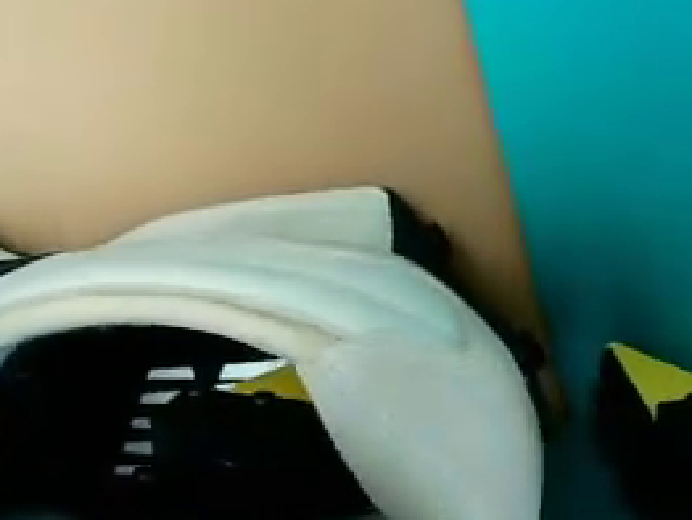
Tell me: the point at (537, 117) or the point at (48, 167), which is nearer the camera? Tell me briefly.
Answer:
The point at (537, 117), it seems.
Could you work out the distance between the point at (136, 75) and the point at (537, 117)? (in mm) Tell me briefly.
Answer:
Around 121 millimetres.
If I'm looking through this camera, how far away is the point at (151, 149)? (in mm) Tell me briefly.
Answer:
Close to 163 millimetres.
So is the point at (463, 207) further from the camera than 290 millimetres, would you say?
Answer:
no
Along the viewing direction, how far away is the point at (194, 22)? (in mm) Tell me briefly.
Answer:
The point at (194, 22) sits about 156 millimetres away.
